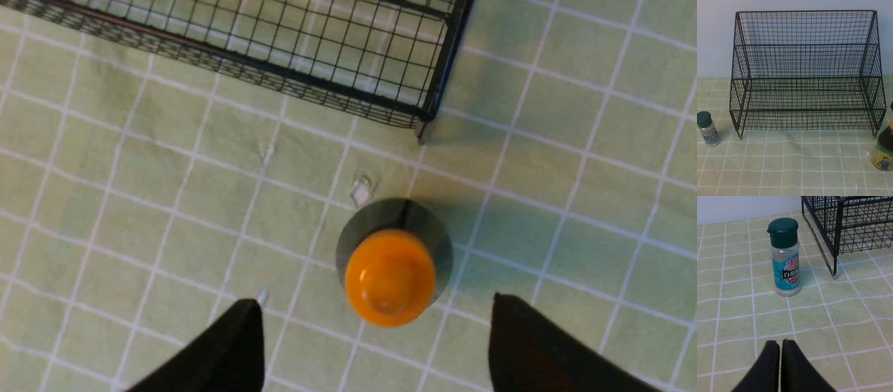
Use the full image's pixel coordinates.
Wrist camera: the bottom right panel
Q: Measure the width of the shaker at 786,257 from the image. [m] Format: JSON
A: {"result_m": 0.034}
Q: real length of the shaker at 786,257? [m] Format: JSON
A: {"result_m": 0.107}
